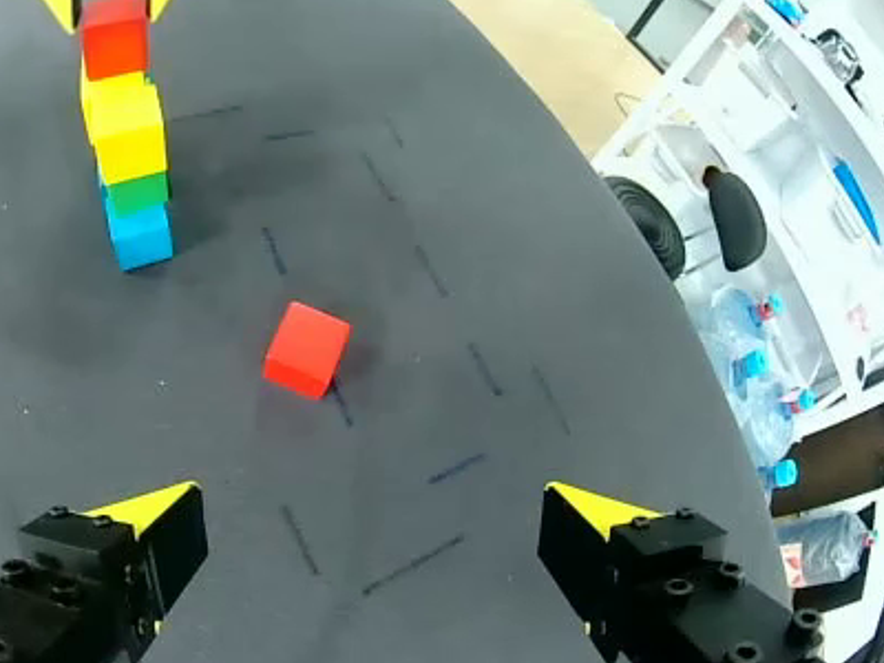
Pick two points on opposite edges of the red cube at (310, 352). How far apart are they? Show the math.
Real span: about 3.0 cm
Edges: (274, 337), (337, 364)
Span in the image = sqrt((337 - 274)^2 + (364 - 337)^2) = 69 px
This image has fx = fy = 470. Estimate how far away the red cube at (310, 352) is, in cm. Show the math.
Depth = focal length * real span / span in the image = 470 * 3.0 / 69 = 20.4 cm
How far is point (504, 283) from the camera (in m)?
0.288
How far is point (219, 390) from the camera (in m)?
0.212
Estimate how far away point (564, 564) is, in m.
0.091
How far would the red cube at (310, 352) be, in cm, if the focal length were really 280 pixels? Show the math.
Depth = focal length * real span / span in the image = 280 * 3.0 / 69 = 12.2 cm
